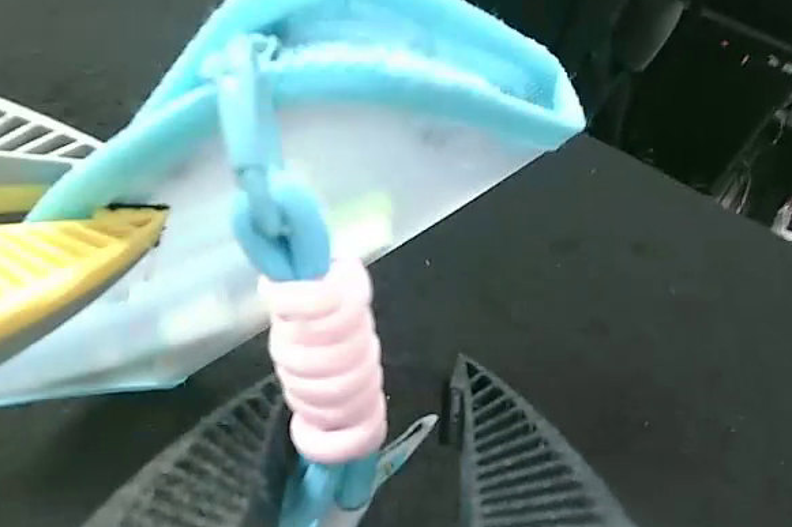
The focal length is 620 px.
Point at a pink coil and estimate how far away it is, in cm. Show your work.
Pixel: (325, 350)
Endpoints: (314, 280), (343, 461)
Span in the image = √((343 − 314)² + (461 − 280)²) = 183 px
Real span ≈ 3.3 cm
Depth = focal length × real span / span in the image = 620 × 3.3 / 183 = 11.2 cm
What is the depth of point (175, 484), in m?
0.096
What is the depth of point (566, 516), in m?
0.090
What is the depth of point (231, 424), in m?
0.111
